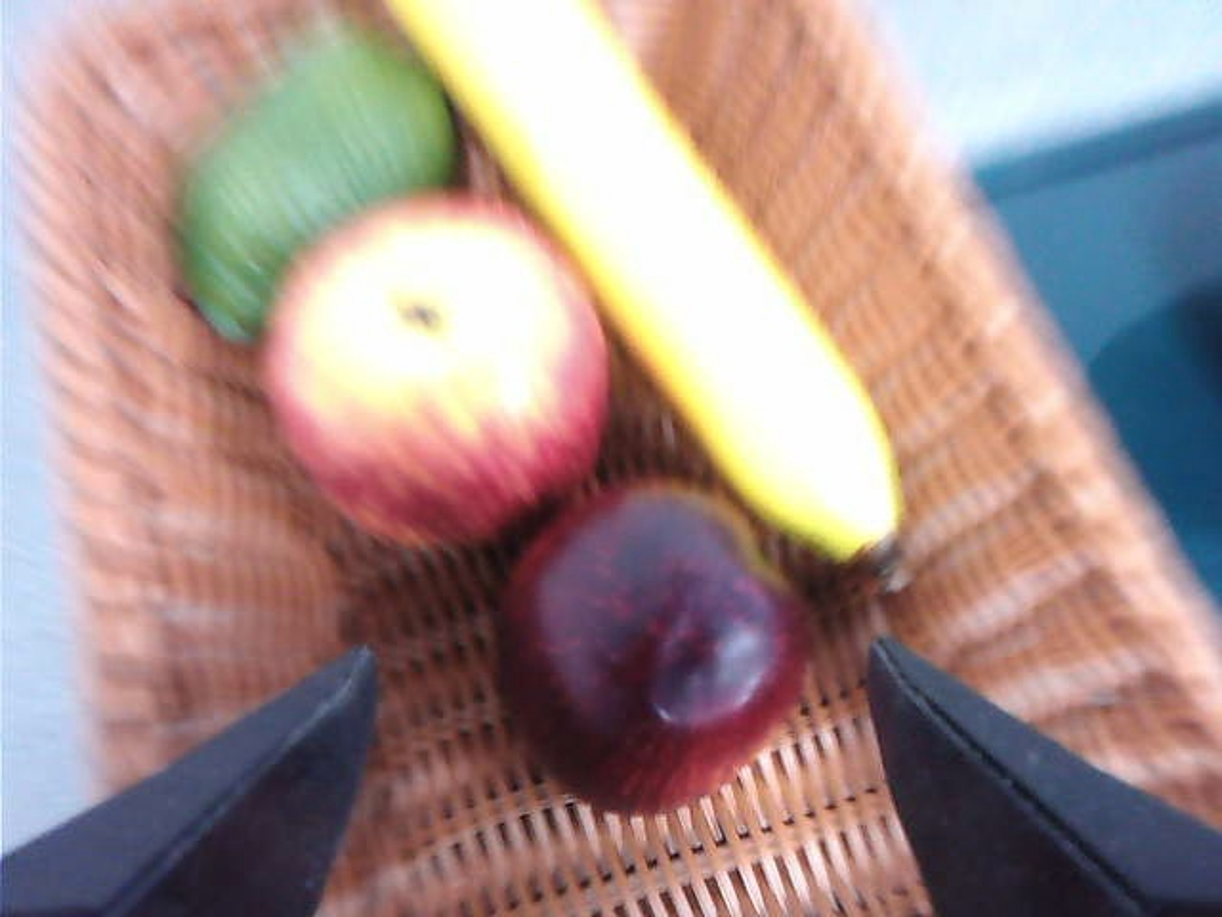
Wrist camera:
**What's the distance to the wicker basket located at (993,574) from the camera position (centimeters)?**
Roughly 18 centimeters.

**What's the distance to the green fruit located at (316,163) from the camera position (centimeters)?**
Roughly 20 centimeters.

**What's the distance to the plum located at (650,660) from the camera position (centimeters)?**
Roughly 15 centimeters.

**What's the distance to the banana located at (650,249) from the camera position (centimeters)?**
Roughly 20 centimeters.

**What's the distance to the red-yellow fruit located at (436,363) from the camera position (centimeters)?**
Roughly 16 centimeters.

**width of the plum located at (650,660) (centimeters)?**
Roughly 5 centimeters.

